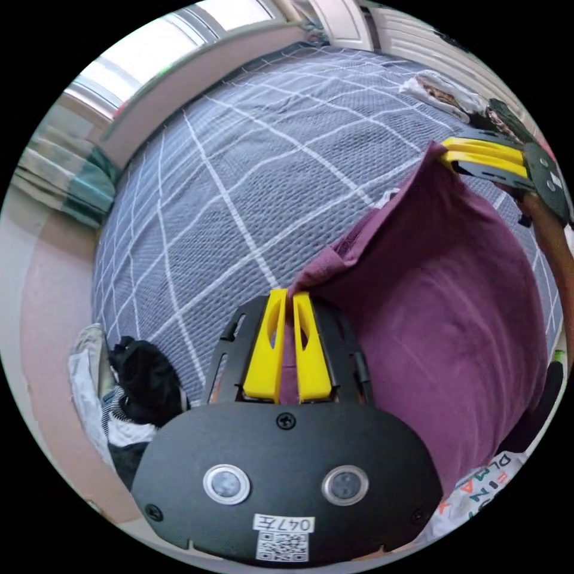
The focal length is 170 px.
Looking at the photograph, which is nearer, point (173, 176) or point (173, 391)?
point (173, 391)

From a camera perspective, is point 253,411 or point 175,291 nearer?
point 253,411

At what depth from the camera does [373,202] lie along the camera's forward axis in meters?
0.213

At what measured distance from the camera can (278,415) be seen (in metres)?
0.048

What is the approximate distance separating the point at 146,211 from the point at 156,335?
0.419 meters

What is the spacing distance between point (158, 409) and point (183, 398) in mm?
58

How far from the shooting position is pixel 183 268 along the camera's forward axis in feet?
0.941

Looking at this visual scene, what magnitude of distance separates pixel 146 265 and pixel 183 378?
295 mm

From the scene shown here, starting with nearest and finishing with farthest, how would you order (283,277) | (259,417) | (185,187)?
(259,417), (283,277), (185,187)

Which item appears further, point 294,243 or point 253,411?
point 294,243

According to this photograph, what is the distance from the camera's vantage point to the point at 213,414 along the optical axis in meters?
0.047

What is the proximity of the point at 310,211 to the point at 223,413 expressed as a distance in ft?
0.835

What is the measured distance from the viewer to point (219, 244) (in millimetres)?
268

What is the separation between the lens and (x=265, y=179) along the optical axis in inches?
10.49

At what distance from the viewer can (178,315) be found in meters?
0.273

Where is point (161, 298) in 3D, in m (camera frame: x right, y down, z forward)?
(-0.268, 0.013, 0.295)

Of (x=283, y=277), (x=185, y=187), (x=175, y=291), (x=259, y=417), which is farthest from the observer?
(x=185, y=187)

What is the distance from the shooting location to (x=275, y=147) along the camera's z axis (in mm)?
280

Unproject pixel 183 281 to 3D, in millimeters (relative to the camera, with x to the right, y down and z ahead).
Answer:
(-199, -19, 281)

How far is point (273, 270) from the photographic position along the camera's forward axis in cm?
23.6

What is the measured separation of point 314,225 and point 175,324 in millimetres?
299

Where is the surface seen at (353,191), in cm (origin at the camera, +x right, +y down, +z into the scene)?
(10.1, -15.7, 22.4)

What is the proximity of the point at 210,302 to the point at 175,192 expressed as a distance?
35.5 cm
